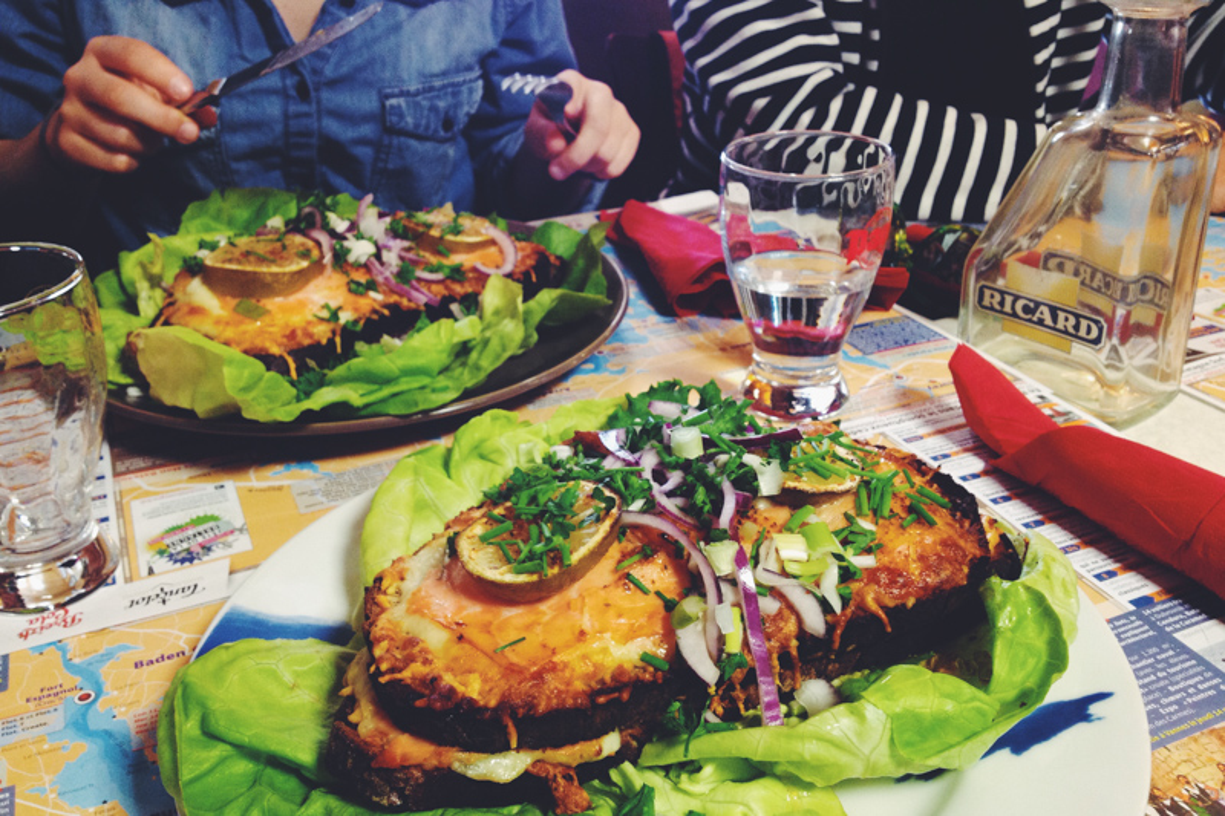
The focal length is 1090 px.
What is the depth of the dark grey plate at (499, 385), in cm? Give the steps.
Edges: (126, 418), (628, 280)
Real span ≈ 22.9 cm
Span in pixels = √((628 − 126)² + (418 − 280)²) = 521 px
Distance = focal length × real span / span in pixels = 1090 × 22.9 / 521 = 47.9 cm
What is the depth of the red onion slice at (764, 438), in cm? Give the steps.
Edges: (731, 442), (801, 432)
Real span ≈ 2.4 cm
Span in pixels = √((801 − 731)² + (442 − 432)²) = 71 px
Distance = focal length × real span / span in pixels = 1090 × 2.4 / 71 = 36.8 cm
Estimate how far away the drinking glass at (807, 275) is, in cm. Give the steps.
Edges: (803, 131), (803, 419)
Real span ≈ 12.3 cm
Span in pixels = 419 − 131 = 288 px
Distance = focal length × real span / span in pixels = 1090 × 12.3 / 288 = 46.6 cm
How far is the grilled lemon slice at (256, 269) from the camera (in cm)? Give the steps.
Edges: (201, 274), (325, 266)
Real span ≈ 5.9 cm
Span in pixels = √((325 − 201)² + (274 − 266)²) = 124 px
Distance = focal length × real span / span in pixels = 1090 × 5.9 / 124 = 51.9 cm
